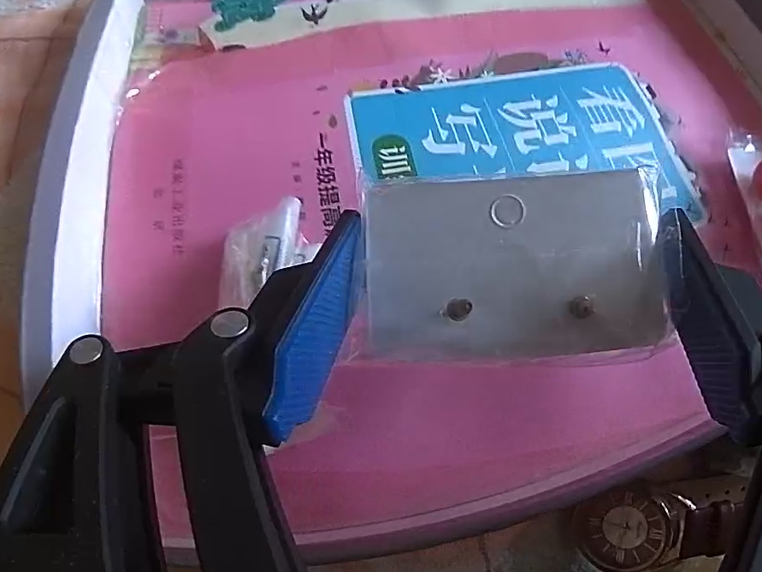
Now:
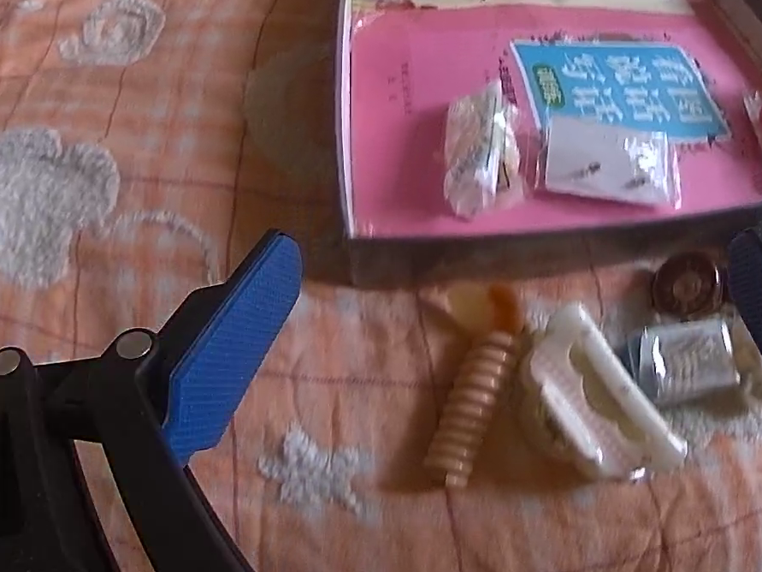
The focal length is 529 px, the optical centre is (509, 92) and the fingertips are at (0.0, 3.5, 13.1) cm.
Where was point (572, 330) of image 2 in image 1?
out of view
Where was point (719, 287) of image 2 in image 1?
[676, 529]
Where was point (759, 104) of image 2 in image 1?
[753, 158]
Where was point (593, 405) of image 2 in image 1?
out of view
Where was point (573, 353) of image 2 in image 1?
out of view
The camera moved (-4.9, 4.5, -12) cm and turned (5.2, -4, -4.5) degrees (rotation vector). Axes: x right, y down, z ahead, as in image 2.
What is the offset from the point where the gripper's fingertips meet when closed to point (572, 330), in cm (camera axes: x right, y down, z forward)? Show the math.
Match in image 1: out of view, so can't triangulate
Estimated depth: about 17.6 cm
Right of the camera: about 2.3 cm
Down from the camera: about 8.6 cm
From the fingertips = (right, down, depth) - fingertips = (2.3, 8.6, 17.6) - (0.0, 3.5, 13.1) = (2.3, 5.1, 4.5) cm
If I closed now, would that point be between the fingertips? no
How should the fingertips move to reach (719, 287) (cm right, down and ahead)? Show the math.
Match in image 1: (676, 529)
Lens distortion: too large to triangulate
Estimated depth: about 20.2 cm
Right of the camera: about 9.0 cm
Down from the camera: about 8.3 cm
From the fingertips = (right, down, depth) - fingertips = (9.0, 8.3, 20.2) - (0.0, 3.5, 13.1) = (9.0, 4.8, 7.1) cm
If I closed now, would that point be between the fingertips? no
